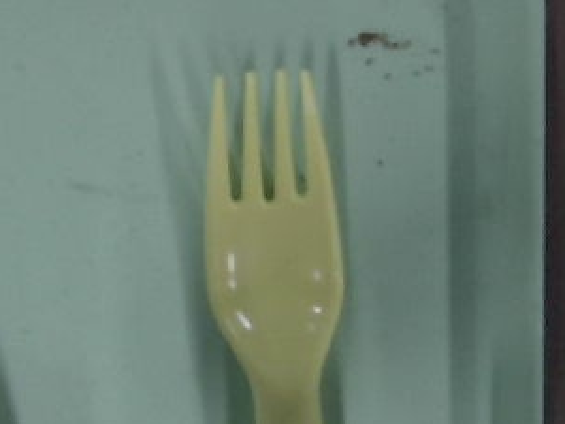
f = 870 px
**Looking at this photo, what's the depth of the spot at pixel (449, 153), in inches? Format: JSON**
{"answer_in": 6.6}

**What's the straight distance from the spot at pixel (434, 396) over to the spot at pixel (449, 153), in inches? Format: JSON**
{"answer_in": 1.9}

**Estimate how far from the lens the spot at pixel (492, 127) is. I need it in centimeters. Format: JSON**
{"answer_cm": 16.6}

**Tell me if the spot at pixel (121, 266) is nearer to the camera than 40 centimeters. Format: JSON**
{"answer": true}

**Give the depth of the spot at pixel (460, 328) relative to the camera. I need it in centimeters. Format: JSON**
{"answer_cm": 17.2}

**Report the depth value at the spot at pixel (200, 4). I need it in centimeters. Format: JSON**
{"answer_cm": 16.1}

